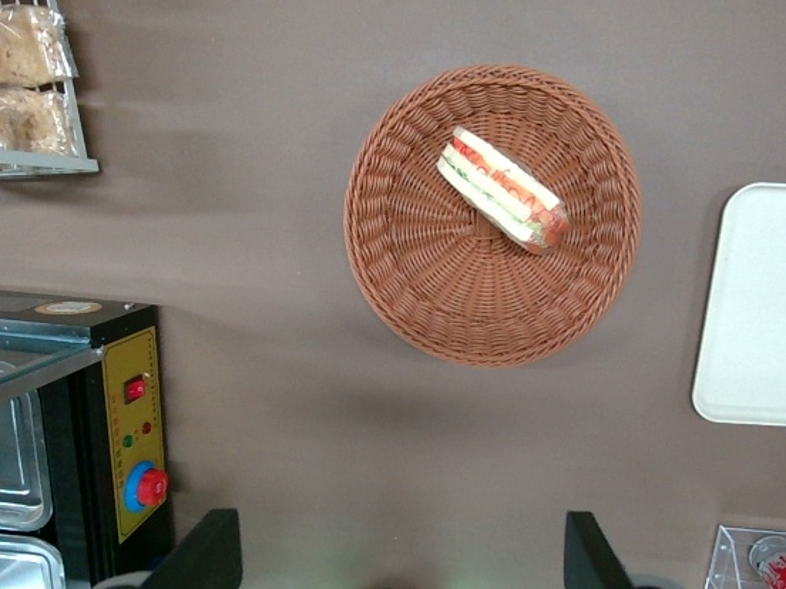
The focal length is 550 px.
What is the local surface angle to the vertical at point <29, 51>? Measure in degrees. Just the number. 80
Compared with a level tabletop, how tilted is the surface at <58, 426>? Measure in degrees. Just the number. 7
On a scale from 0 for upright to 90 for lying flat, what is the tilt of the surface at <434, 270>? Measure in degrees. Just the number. 87
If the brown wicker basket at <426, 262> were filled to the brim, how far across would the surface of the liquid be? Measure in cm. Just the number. 27.6
